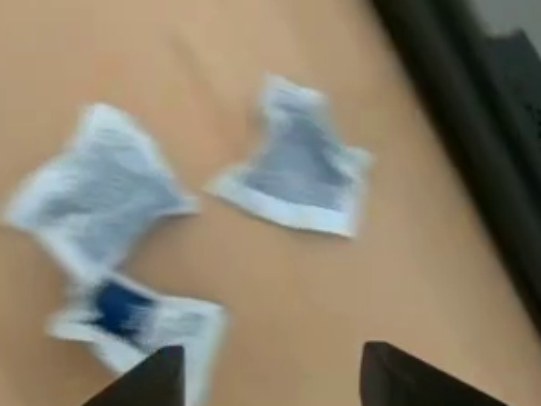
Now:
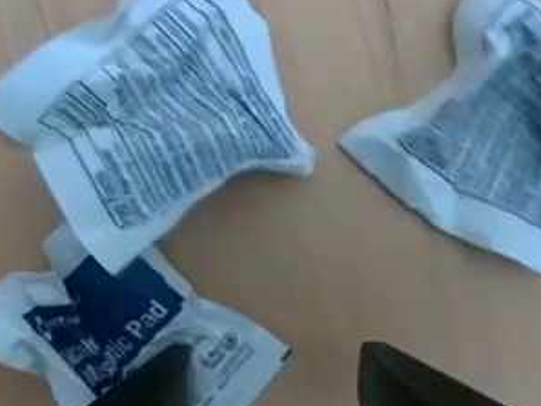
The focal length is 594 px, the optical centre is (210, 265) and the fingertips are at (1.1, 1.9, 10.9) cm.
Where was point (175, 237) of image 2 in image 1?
[130, 263]
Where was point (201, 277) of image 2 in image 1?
[158, 282]
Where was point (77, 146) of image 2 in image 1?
[62, 226]
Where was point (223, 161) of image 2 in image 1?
[144, 214]
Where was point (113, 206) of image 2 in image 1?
[92, 253]
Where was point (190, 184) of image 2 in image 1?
[129, 231]
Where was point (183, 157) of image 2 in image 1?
[122, 218]
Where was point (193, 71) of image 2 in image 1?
[116, 171]
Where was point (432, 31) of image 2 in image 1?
[244, 119]
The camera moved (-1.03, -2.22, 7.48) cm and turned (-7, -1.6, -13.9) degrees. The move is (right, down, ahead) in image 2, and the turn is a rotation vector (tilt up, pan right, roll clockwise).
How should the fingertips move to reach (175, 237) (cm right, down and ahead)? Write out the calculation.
Same point in image 1: (130, 263)
Lens distortion: small
Corrected for the turn = (130, 263) rotated by (7, 1.6, 13.9) degrees = (158, 174)
Parallax in y = 174 - 237 = -63 px
Pixels from centre = 174 - 265 = -91 px
Depth = (focal length * move down - pixels from centre * move ahead) / parallax = (594 * (-2.22) - (-91) * 7.48) / (-63) = (-1318.68 - (-680.68)) / (-63) = -638 / (-63) = 10.1 cm
Right of the camera = (x - centre x) * depth / focal length = (175 - 210) * 10.1 / 594 = -0.6 cm
Down from the camera = (y - centre y) * depth / focal length = (237 - 265) * 10.1 / 594 = -0.5 cm
Offset = (right, down, depth) - fingertips = (-0.6, -0.5, 10.1) - (1.1, 1.9, 10.9) = (-1.7, -2.4, -0.8) cm
If I closed now, would that point be between the fingertips? no
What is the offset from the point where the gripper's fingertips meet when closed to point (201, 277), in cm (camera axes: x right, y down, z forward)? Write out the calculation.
Same point in image 1: (158, 282)
Lens distortion: small
Corrected for the turn = (158, 282) rotated by (7, 1.6, 13.9) degrees = (181, 199)
Parallax in y = 199 - 277 = -78 px
Pixels from centre = 199 - 265 = -66 px
Depth = (focal length * move down - pixels from centre * move ahead) / parallax = (594 * (-2.22) - (-66) * 7.48) / (-78) = (-1318.68 - (-493.68)) / (-78) = -825 / (-78) = 10.6 cm
Right of the camera = (x - centre x) * depth / focal length = (201 - 210) * 10.6 / 594 = -0.2 cm
Down from the camera = (y - centre y) * depth / focal length = (277 - 265) * 10.6 / 594 = 0.2 cm
Offset = (right, down, depth) - fingertips = (-0.2, 0.2, 10.6) - (1.1, 1.9, 10.9) = (-1.3, -1.7, -0.3) cm
If I closed now, would that point be between the fingertips? maybe
